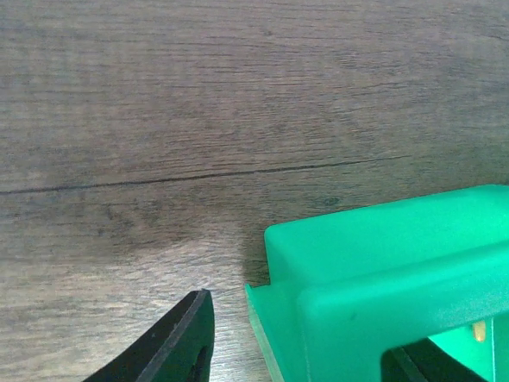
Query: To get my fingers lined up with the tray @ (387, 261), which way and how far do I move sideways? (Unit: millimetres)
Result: right by 25
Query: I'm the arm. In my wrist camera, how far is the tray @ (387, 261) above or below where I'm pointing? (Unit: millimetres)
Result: up by 22
